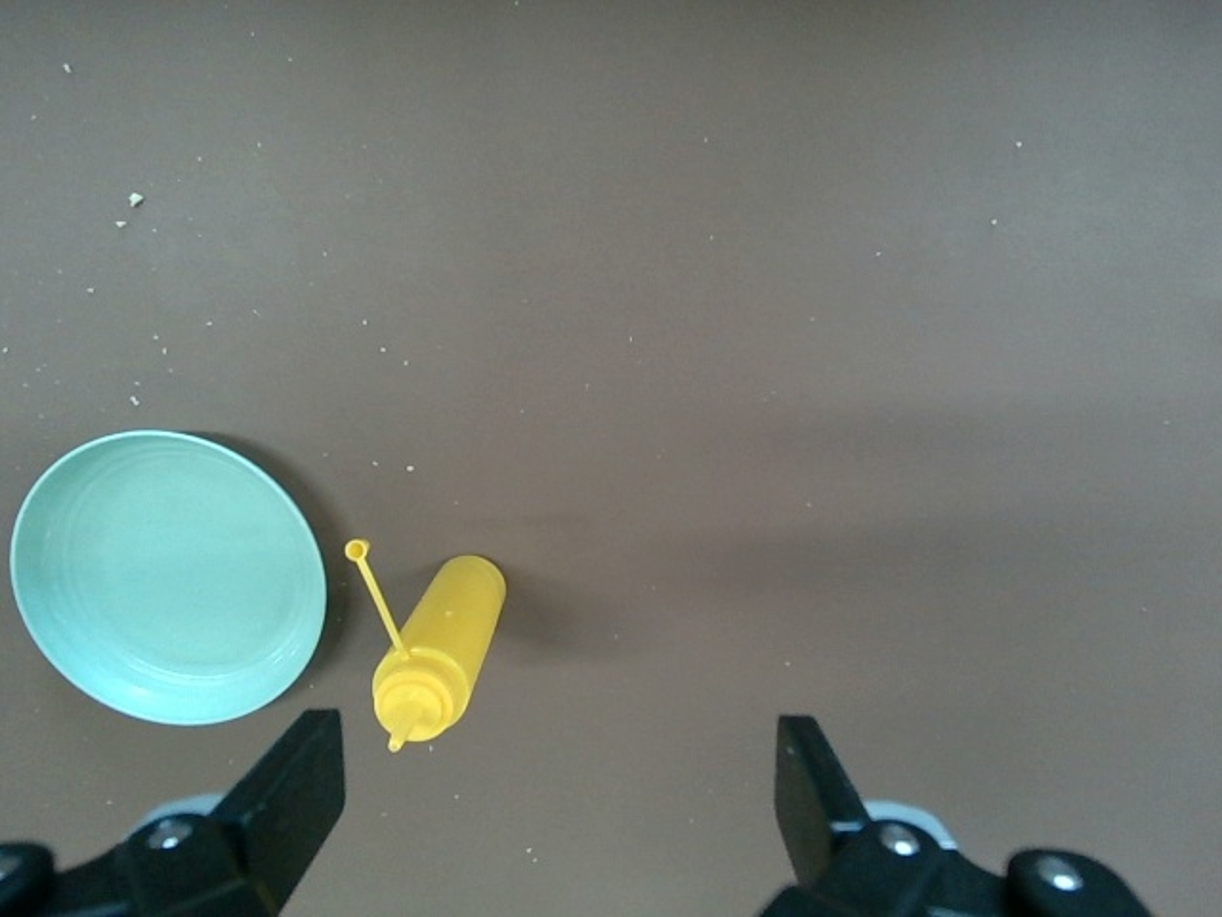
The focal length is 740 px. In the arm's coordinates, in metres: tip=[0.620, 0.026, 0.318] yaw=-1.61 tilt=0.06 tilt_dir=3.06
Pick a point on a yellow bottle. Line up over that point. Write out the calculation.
Yellow bottle: at (426, 677)
Where the gripper would land: (595, 466)
Error right in the image ≈ -0.077 m
Error up in the image ≈ -0.073 m
Image right, in the arm's axes = (cos(yaw), sin(yaw)) = (cos(-1.61), sin(-1.61)) = (-0.039, -0.999)
Image up, in the arm's axes = (-sin(yaw), cos(yaw)) = (0.999, -0.039)
Move = error right * image right + error up * image up = -0.077 * (-0.039, -0.999) + (-0.073) * (0.999, -0.039) = (-0.070, 0.080) m
New position = tip + move = (0.620, 0.026) + (-0.070, 0.080) = (0.550, 0.106) m
Length of the move = sqrt((-0.070)^2 + 0.080^2) = 0.106 m
Already lined up (within 0.02 m)? 0.106 >= 0.02, so no
